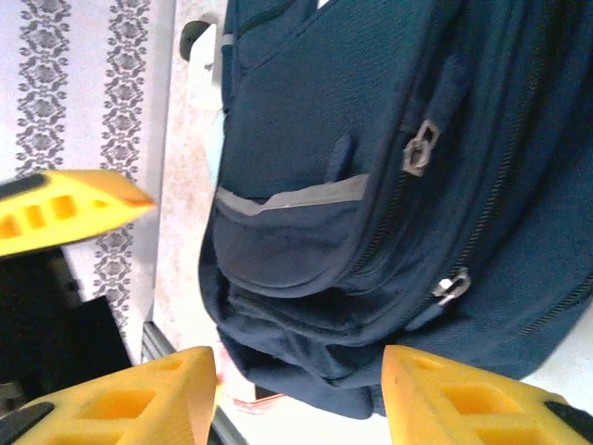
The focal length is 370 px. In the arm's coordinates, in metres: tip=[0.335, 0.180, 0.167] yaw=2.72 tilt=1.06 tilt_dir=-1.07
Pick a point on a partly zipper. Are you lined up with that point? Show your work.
Partly zipper: at (431, 310)
Where the gripper would land if lowered straight down: (477, 328)
Gap right in the image ≈ -0.010 m
Gap up in the image ≈ 0.008 m
Image right, in the arm's axes = (cos(yaw), sin(yaw)) = (cos(2.72), sin(2.72)) = (-0.912, 0.409)
Image up, in the arm's axes = (-sin(yaw), cos(yaw)) = (-0.409, -0.912)
Move = gap right × image right + gap up × image up = -0.010 × (-0.912, 0.409) + 0.008 × (-0.409, -0.912) = (0.006, -0.011) m
Goal = tip + move = (0.335, 0.180) + (0.006, -0.011) = (0.341, 0.169) m
Length of the move = √(0.006² + (-0.011)²) = 0.013 m
Lined up (within 0.02 m)? 0.013 < 0.02, so yes
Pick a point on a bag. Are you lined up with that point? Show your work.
Bag: at (404, 198)
Where the gripper would land if lowered straight down: (477, 328)
Gap right in the image ≈ -0.007 m
Gap up in the image ≈ 0.050 m
Image right, in the arm's axes = (cos(yaw), sin(yaw)) = (cos(2.72), sin(2.72)) = (-0.912, 0.409)
Image up, in the arm's axes = (-sin(yaw), cos(yaw)) = (-0.409, -0.912)
Move = gap right × image right + gap up × image up = -0.007 × (-0.912, 0.409) + 0.050 × (-0.409, -0.912) = (-0.014, -0.048) m
Goal = tip + move = (0.335, 0.180) + (-0.014, -0.048) = (0.321, 0.132) m
Length of the move = √((-0.014)² + (-0.048)²) = 0.050 m
Lined up (within 0.02 m)? 0.050 ≥ 0.02, so no
